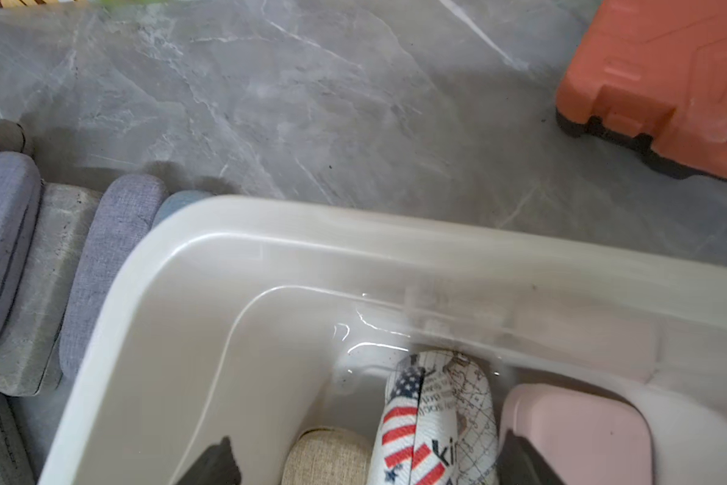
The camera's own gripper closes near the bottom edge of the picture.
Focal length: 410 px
What's the camera depth reading for the pink case at x=586, y=431?
Estimated at 0.195 metres.
distance left right from fingers to the pink case at x=586, y=431?
Maybe 0.109 metres to the right.
